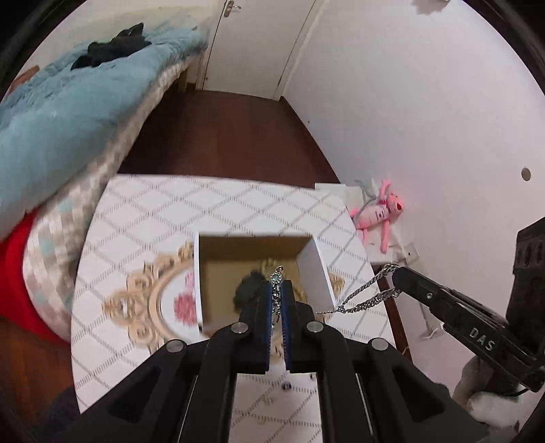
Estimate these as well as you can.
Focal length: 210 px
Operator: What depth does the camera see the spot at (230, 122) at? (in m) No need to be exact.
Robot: About 1.4 m.
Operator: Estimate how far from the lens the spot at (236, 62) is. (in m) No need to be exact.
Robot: Approximately 1.5 m.
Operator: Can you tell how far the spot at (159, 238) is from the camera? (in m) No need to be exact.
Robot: Close to 0.3 m.
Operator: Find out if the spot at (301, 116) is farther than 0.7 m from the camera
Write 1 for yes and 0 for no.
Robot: 1
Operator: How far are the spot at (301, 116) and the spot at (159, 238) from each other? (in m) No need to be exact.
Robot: They're about 1.8 m apart.
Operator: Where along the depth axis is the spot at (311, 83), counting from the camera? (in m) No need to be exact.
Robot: The camera is 1.5 m from the spot at (311, 83).
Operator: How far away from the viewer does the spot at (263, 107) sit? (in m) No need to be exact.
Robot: It's 1.8 m away.
